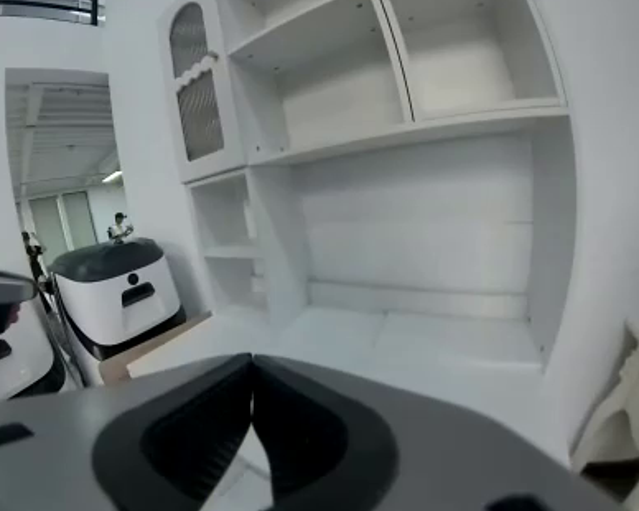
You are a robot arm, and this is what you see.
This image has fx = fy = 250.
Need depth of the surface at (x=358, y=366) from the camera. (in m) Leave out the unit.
0.592

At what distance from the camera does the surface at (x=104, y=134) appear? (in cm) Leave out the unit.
236.4

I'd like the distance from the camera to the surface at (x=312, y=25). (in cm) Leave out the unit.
46.9

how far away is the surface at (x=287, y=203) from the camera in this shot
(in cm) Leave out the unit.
78.0

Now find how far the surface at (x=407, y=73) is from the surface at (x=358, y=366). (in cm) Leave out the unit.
63.3

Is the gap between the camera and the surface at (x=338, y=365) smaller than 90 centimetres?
Yes

